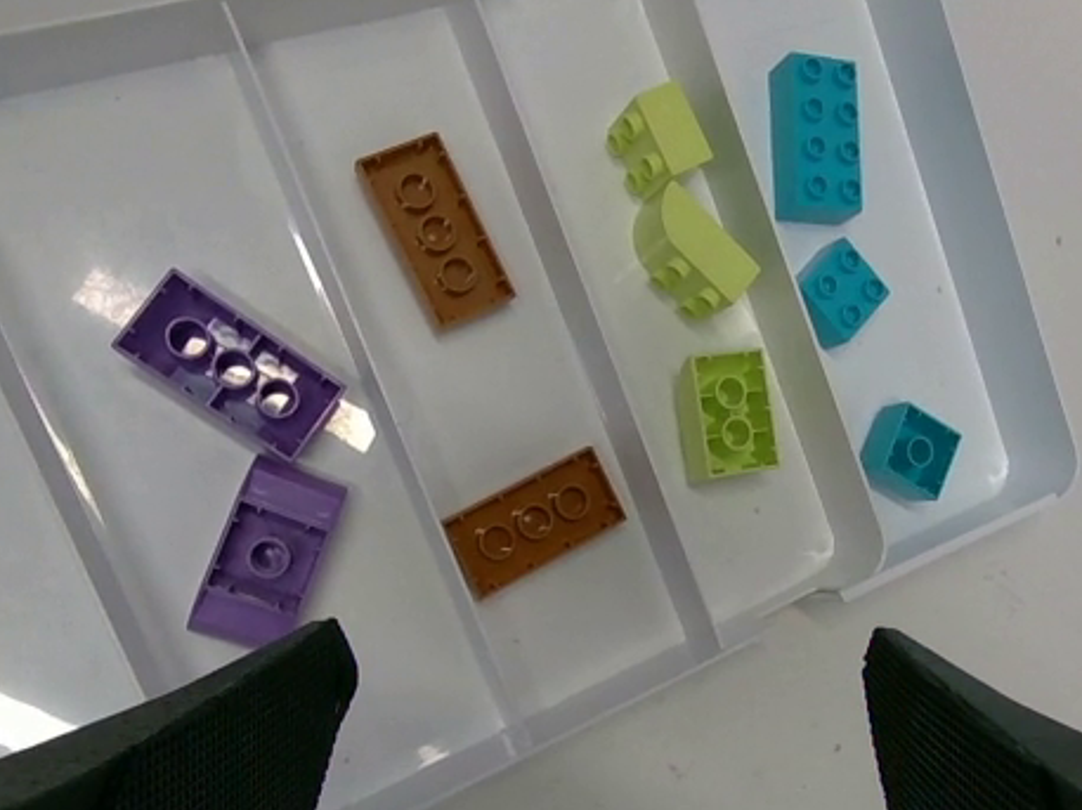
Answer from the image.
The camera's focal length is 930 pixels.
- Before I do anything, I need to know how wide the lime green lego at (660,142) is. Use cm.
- Around 3.3 centimeters.
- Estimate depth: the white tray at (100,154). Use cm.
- Around 30.2 centimeters.
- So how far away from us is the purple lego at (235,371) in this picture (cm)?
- Around 29.7 centimeters.
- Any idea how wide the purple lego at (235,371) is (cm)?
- Around 3.1 centimeters.
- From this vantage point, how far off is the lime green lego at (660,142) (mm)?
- Around 338 millimeters.
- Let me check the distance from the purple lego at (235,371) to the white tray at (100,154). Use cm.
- Around 8.7 centimeters.
